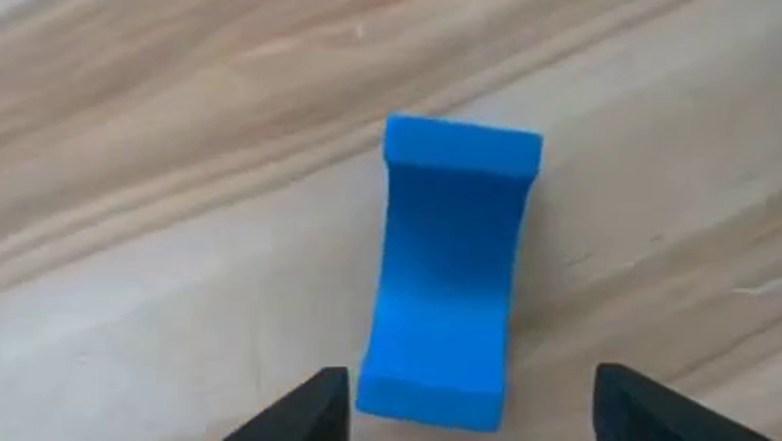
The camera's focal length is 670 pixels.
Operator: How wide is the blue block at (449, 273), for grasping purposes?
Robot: The blue block at (449, 273): about 0.029 m.
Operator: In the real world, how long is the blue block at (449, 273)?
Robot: around 0.061 m
